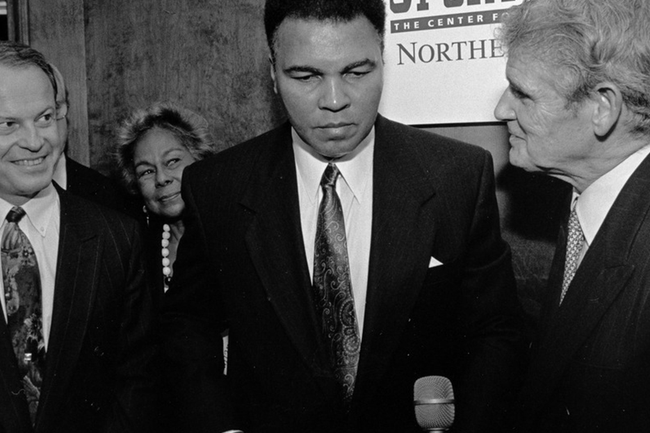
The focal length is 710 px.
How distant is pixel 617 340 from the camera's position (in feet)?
5.25

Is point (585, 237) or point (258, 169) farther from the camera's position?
point (258, 169)

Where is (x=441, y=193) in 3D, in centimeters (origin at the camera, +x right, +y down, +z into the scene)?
(34, -7, 207)

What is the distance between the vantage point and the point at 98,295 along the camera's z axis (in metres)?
2.06

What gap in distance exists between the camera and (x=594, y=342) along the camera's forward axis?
1654 millimetres

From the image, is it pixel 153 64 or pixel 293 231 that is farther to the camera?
pixel 153 64

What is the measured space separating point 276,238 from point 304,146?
0.30 metres

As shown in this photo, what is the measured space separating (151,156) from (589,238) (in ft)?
5.45

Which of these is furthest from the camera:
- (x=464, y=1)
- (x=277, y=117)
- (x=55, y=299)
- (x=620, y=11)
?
(x=277, y=117)

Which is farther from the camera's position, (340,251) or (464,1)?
(464,1)

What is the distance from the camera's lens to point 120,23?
10.9 ft

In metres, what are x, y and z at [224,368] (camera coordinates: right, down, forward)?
(-0.33, 0.50, 2.38)

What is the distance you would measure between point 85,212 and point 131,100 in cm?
136

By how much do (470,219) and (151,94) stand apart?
6.09 feet

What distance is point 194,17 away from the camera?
320cm

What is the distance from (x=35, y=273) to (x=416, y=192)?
3.64 ft

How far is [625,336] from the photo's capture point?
1588 millimetres

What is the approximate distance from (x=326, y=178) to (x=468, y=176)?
16.7 inches

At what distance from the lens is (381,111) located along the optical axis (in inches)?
106

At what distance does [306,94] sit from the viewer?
2027 mm

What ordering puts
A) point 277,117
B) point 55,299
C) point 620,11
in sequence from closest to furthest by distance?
1. point 620,11
2. point 55,299
3. point 277,117

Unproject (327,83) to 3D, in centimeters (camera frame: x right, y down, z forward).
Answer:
(1, -38, 201)

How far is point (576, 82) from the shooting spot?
1.66 meters
